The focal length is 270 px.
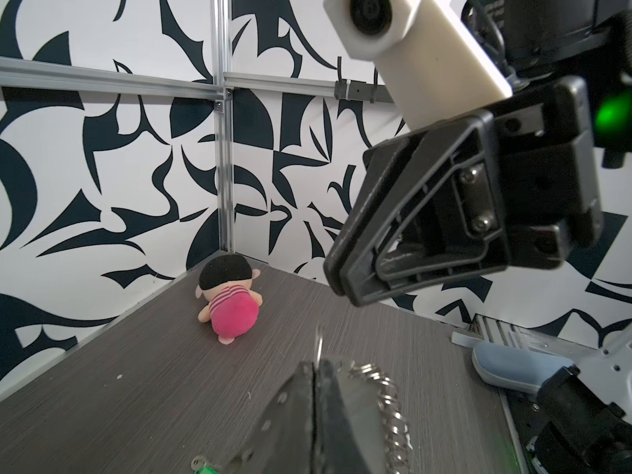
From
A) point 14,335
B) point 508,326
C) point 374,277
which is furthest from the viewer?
point 508,326

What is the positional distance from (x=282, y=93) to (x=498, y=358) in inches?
27.49

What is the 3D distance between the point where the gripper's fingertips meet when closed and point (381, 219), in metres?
0.061

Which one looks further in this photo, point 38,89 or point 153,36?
point 153,36

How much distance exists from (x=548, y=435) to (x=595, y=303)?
0.368 m

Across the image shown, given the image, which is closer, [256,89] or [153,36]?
[153,36]

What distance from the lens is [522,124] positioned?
0.107 metres

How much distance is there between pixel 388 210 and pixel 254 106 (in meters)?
0.678

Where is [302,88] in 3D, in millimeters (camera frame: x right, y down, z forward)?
(-31, -323, 603)

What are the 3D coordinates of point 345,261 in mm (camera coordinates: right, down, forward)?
(11, 8, 100)

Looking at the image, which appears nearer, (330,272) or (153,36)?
(330,272)

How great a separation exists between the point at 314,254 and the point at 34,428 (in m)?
0.588

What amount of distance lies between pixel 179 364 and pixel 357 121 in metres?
0.582

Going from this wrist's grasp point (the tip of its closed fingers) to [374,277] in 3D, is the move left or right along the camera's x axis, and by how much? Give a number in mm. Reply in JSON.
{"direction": "right", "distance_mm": 24}

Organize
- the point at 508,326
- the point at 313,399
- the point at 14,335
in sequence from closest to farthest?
the point at 313,399 → the point at 14,335 → the point at 508,326

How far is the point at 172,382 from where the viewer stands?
17.21 inches

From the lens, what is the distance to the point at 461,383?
49.5cm

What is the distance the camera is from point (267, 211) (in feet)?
2.544

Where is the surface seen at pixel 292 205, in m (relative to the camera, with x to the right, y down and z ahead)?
(-0.064, -0.084, 0.740)

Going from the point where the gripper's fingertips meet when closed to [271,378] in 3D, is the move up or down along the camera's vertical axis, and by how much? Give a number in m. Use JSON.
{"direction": "down", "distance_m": 0.179}

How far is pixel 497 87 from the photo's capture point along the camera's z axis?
0.366 ft

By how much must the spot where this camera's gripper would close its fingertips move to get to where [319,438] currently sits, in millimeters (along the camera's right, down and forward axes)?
(3, -2, -31)

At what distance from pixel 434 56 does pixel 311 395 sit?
0.438ft

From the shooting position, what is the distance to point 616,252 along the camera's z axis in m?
0.532

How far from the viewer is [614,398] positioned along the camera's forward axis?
1.017ft

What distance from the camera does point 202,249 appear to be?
774 millimetres

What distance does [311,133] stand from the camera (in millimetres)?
650
